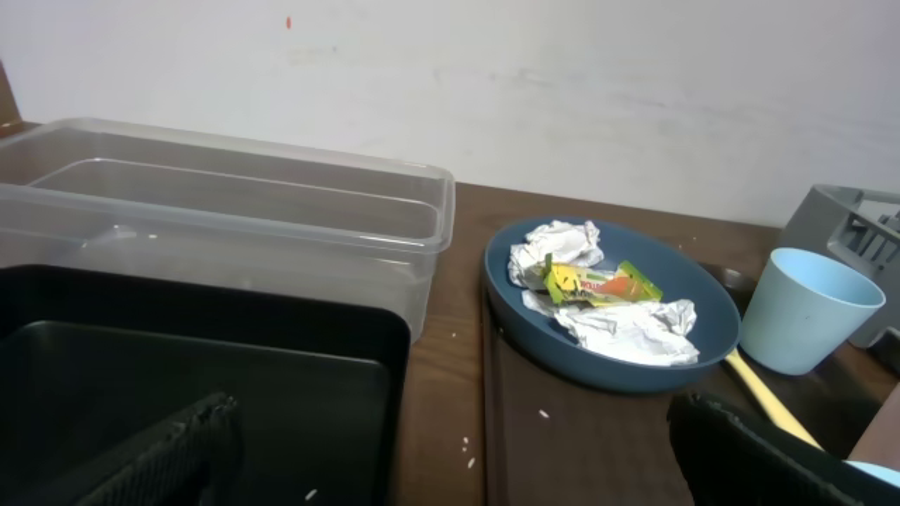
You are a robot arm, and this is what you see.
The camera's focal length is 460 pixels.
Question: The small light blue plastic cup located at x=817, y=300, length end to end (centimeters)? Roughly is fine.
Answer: Around 10cm

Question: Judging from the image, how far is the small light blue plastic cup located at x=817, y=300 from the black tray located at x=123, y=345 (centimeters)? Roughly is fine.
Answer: Around 49cm

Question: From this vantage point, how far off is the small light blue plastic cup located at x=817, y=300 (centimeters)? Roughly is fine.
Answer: Around 33cm

